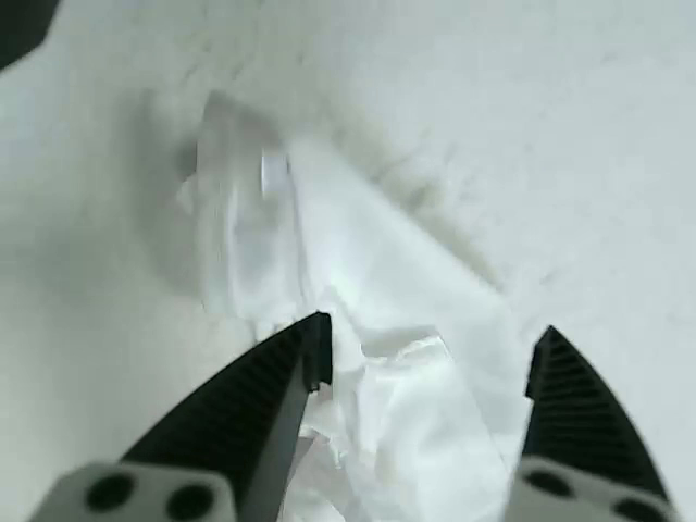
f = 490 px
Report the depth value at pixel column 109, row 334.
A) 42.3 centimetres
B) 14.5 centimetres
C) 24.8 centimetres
C) 24.8 centimetres
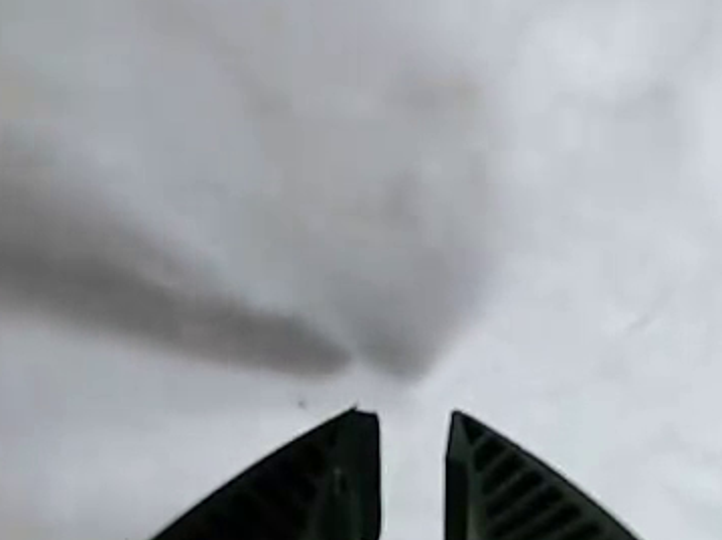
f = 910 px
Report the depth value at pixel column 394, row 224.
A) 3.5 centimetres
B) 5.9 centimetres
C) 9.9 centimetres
C) 9.9 centimetres
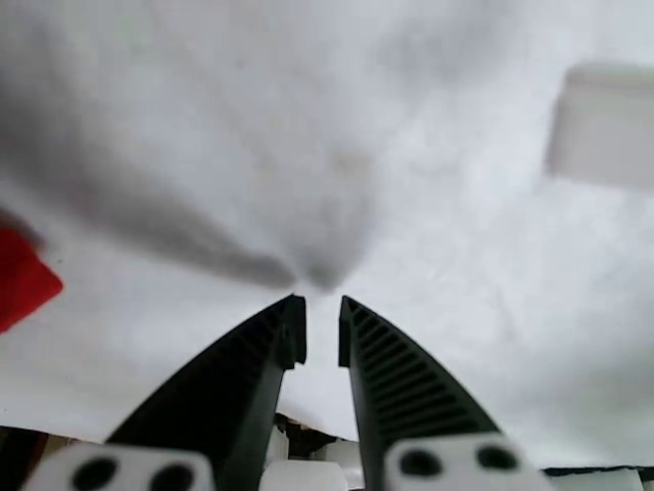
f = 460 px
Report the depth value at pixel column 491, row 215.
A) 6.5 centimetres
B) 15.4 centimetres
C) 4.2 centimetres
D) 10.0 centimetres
D) 10.0 centimetres
